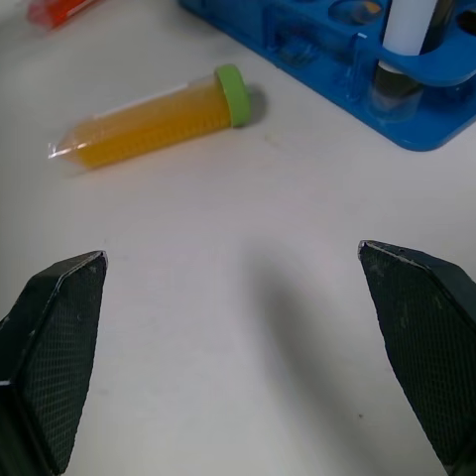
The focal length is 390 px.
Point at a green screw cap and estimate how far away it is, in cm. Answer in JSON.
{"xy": [228, 74], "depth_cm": 22.4}
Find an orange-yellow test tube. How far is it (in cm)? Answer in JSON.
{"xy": [213, 103], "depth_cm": 22.7}
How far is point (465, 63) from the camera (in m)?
0.180
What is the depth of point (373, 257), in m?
0.094
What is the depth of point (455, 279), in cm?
7.1
